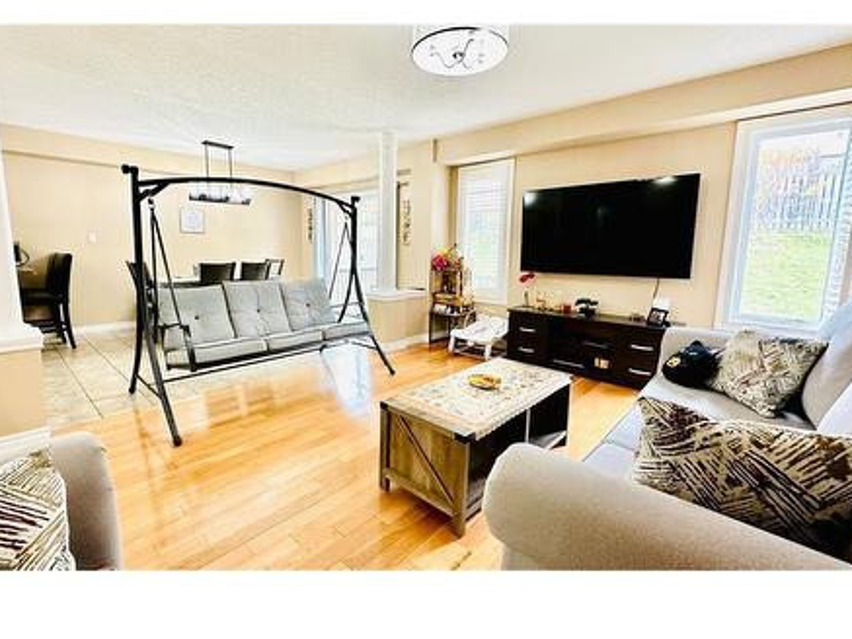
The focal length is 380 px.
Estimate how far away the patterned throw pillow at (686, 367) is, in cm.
187.8
